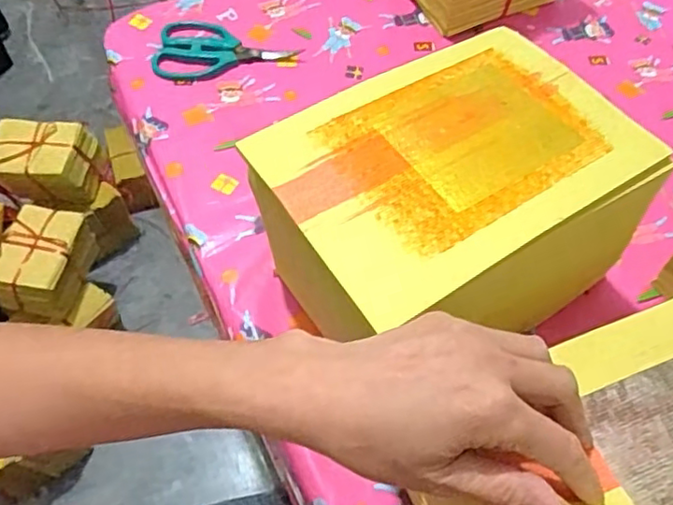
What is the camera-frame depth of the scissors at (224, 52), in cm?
66.2
